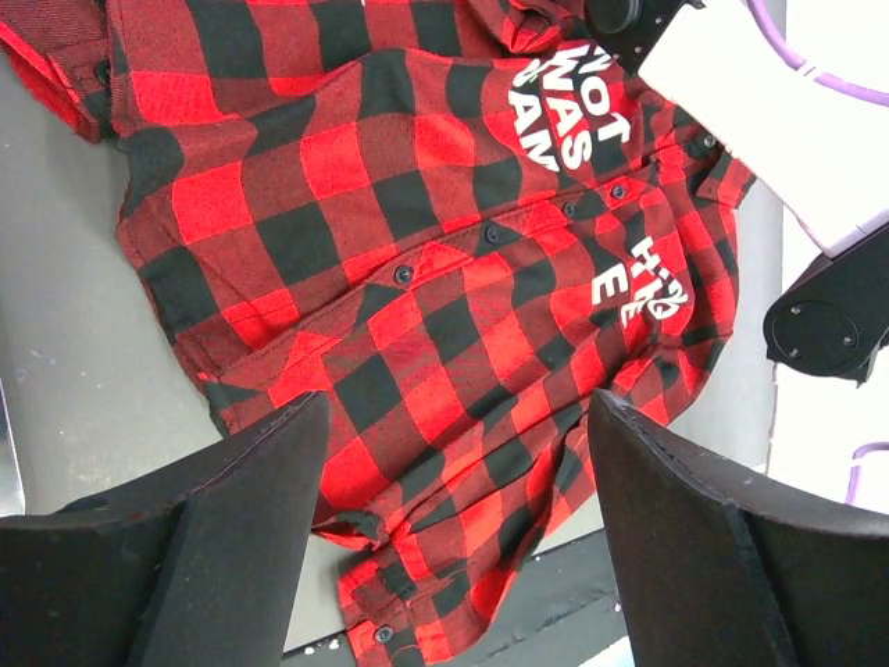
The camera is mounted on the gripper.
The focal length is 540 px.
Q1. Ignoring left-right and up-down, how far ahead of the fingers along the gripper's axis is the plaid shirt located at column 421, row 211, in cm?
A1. Around 22.1 centimetres forward.

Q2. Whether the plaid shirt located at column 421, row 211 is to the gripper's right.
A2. No.

